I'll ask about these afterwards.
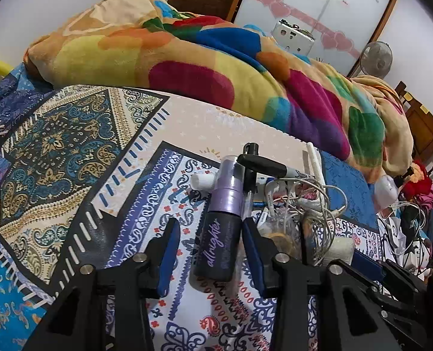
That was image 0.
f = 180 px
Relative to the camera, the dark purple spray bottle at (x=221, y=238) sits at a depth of 4.1in.
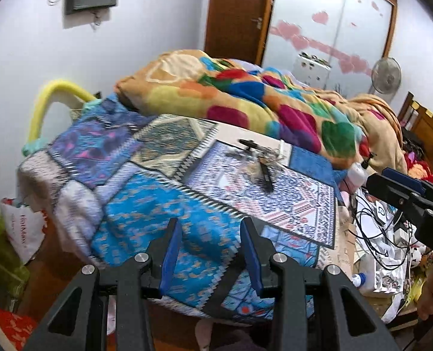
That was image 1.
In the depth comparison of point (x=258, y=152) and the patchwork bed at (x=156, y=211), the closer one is the patchwork bed at (x=156, y=211).
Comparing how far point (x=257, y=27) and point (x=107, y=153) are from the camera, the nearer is point (x=107, y=153).
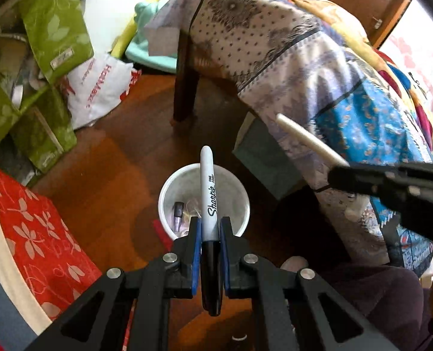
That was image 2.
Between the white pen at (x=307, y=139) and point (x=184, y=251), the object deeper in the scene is the white pen at (x=307, y=139).
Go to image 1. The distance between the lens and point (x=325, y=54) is 59.0in.
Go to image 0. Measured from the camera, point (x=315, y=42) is 53.2in away.
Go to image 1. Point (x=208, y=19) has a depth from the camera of 80.4in.
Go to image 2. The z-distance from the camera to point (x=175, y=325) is 15.6in.
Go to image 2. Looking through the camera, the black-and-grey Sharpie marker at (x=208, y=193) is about 5.1in away.
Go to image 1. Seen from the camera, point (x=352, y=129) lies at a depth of 19.5in.
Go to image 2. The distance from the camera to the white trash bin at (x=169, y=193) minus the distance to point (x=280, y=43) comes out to 6.7in.
